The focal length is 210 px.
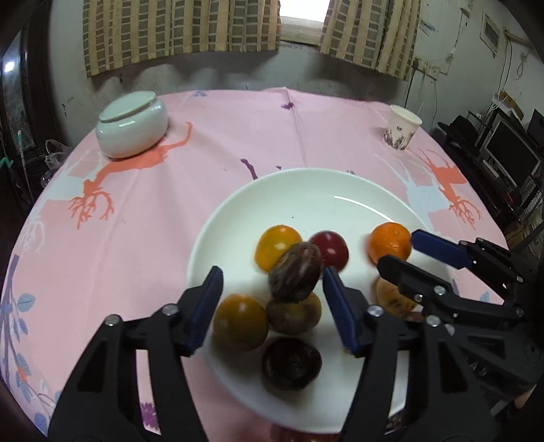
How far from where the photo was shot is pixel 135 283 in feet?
0.525

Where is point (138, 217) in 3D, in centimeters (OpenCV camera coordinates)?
(-15.3, 0.1, 20.6)

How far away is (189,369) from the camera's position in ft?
0.403

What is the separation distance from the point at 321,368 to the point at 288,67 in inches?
39.93

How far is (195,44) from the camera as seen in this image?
569 mm

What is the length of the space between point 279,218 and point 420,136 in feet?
1.613

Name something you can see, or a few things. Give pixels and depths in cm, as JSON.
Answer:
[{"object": "white lidded jar", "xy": [133, 126], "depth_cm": 24.6}, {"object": "white plate", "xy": [323, 201], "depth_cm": 23.0}, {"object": "dark brown fruit", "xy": [295, 272], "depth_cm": 11.6}, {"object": "paper cup", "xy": [401, 131], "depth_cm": 31.7}, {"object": "tan fruit", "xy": [294, 311], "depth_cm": 13.0}]

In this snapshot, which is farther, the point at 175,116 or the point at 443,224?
the point at 175,116

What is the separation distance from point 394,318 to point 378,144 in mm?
379

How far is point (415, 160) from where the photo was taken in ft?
1.117

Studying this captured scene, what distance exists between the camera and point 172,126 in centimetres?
33.2

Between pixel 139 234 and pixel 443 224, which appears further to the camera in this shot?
pixel 443 224

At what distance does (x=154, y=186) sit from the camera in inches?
9.36

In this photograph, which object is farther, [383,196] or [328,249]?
[383,196]

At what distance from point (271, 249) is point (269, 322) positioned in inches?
2.23

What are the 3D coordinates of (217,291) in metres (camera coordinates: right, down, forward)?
(-0.029, 0.041, 0.105)

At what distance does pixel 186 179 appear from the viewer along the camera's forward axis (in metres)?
0.250

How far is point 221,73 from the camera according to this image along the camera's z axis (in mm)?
758
